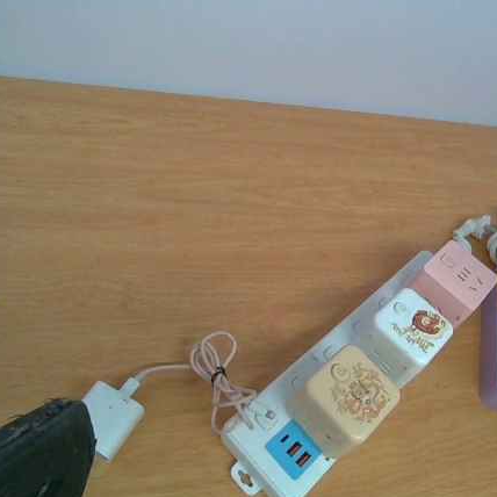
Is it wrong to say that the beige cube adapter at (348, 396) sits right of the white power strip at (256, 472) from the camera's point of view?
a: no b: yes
a
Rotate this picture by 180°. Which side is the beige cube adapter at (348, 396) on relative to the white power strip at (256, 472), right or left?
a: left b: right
a
